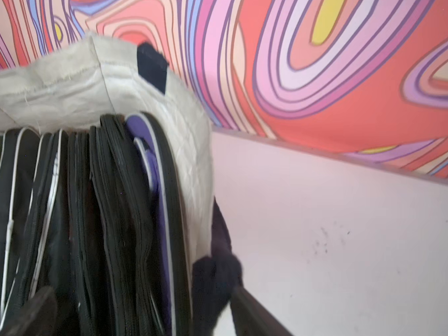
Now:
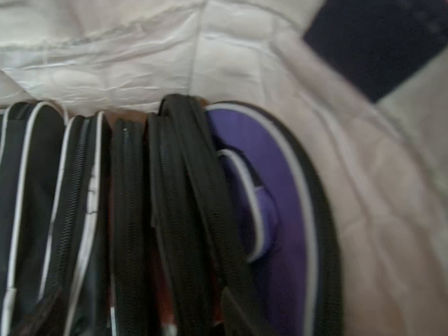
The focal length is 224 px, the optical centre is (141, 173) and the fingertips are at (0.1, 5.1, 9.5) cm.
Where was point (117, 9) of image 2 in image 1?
[58, 71]
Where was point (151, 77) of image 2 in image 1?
[87, 104]
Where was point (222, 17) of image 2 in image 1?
[110, 70]
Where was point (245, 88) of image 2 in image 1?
[138, 103]
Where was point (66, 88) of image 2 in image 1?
[39, 117]
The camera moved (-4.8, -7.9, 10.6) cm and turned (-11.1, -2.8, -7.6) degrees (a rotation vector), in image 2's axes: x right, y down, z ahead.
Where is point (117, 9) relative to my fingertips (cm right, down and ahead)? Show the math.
Same point in image 1: (58, 71)
Lens distortion: small
Corrected for the turn = (58, 71) rotated by (11.1, 2.8, 7.6) degrees = (80, 4)
Parallax in x = 80 - 117 = -37 px
Pixels from centre = 80 - 141 = -61 px
Depth = (focal length * move right - pixels from centre * move ahead) / parallax = (224 * (-4.8) - (-61) * 10.6) / (-37) = (-1075.2 - (-646.6)) / (-37) = -428.6 / (-37) = 11.6 cm
Right of the camera ≈ -1.2 cm
Down from the camera ≈ -7.9 cm
From the fingertips = (right, down, depth) - fingertips = (-1.2, -7.9, 11.6) - (0.1, 5.1, 9.5) = (-1.3, -13.0, 2.1) cm
Is that point where the fingertips would close? no
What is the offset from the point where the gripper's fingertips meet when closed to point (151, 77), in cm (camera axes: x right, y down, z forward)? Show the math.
Same point in image 1: (87, 104)
Lens distortion: small
Corrected for the turn = (87, 104) rotated by (11.1, 2.8, 7.6) degrees = (108, 47)
Parallax in x = 108 - 151 = -43 px
Pixels from centre = 108 - 141 = -33 px
Depth = (focal length * move right - pixels from centre * move ahead) / parallax = (224 * (-4.8) - (-33) * 10.6) / (-43) = (-1075.2 - (-349.8)) / (-43) = -725.4 / (-43) = 16.9 cm
Right of the camera ≈ 0.8 cm
Down from the camera ≈ -6.8 cm
From the fingertips = (right, down, depth) - fingertips = (0.8, -6.8, 16.9) - (0.1, 5.1, 9.5) = (0.7, -11.9, 7.4) cm
Is that point where the fingertips would close? no
